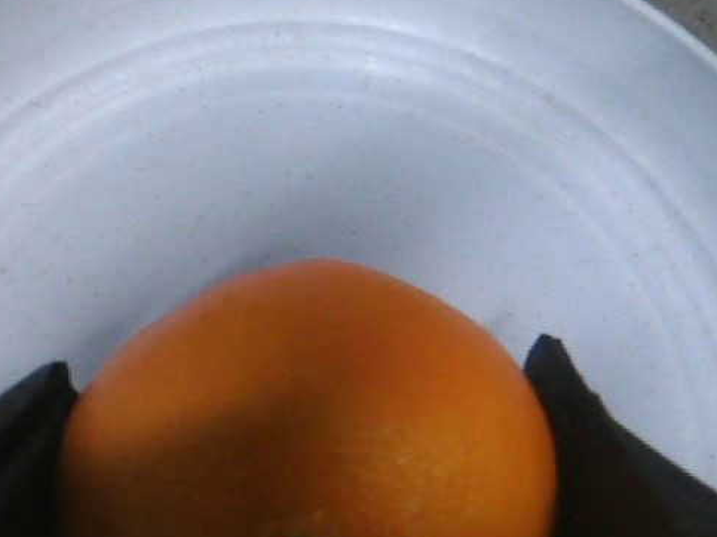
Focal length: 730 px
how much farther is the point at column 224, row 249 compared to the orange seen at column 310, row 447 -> It's 3.1 inches farther away.
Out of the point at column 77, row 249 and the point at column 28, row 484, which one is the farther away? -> It's the point at column 77, row 249.
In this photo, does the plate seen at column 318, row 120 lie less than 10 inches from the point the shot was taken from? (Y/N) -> Y
